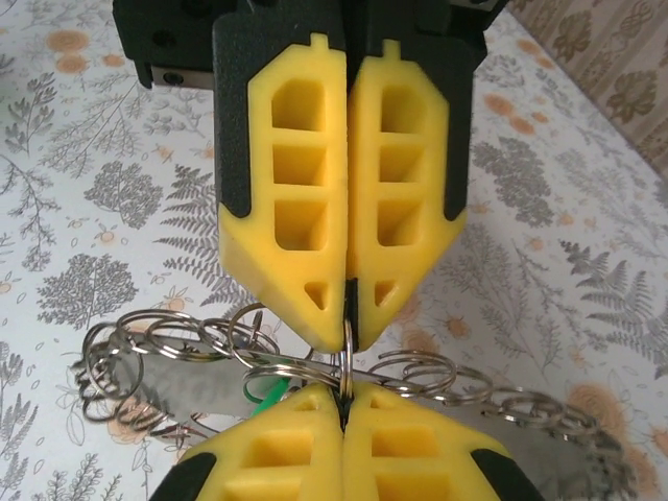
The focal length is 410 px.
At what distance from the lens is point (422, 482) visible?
5.8 centimetres

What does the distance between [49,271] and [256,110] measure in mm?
286

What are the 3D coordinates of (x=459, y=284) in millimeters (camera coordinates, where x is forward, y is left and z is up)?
(348, -105, -29)

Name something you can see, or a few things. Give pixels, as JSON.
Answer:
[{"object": "keyring", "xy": [344, 361]}]

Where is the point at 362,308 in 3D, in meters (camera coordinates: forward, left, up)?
(0.087, -0.005, -0.012)

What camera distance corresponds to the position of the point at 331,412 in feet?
0.25

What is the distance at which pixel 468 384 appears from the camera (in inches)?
11.82

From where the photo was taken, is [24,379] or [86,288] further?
[86,288]

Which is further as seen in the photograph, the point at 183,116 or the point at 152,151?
the point at 183,116

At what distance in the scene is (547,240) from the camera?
0.40 metres

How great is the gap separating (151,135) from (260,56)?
344 millimetres

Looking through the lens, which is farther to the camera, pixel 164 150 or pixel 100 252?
pixel 164 150

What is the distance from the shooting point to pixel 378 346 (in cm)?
30.3

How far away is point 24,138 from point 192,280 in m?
0.21

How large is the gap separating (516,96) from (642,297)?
11.53 inches

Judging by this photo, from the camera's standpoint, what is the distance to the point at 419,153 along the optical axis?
0.295ft

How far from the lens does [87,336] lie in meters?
0.26

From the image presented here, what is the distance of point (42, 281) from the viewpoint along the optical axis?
0.28m
